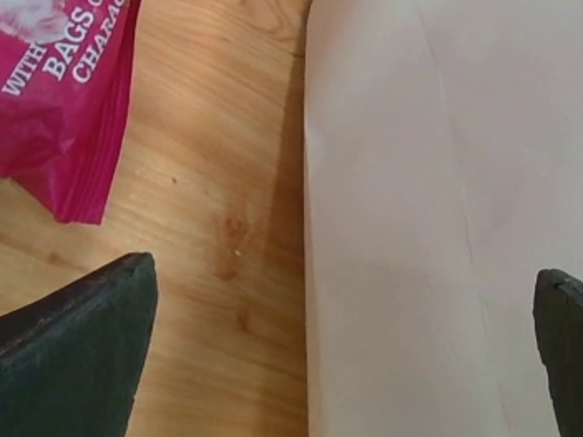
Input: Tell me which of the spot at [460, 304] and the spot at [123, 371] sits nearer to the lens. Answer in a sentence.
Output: Checking the spot at [460, 304] against the spot at [123, 371], the one with less depth is the spot at [123, 371].
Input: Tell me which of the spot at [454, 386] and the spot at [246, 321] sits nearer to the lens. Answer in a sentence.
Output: Checking the spot at [454, 386] against the spot at [246, 321], the one with less depth is the spot at [454, 386].
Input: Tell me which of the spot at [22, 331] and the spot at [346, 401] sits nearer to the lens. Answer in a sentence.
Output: Checking the spot at [22, 331] against the spot at [346, 401], the one with less depth is the spot at [22, 331].
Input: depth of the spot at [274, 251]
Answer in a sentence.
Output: From the viewpoint of this photo, the spot at [274, 251] is 269mm away.
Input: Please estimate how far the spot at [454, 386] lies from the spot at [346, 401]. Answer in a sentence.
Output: Measured in 3D, the distance from the spot at [454, 386] to the spot at [346, 401] is 37mm.
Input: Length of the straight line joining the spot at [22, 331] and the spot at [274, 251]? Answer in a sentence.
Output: As the crow flies, the spot at [22, 331] to the spot at [274, 251] is 171mm.
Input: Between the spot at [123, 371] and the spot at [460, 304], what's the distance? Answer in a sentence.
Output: As the crow flies, the spot at [123, 371] to the spot at [460, 304] is 97mm.
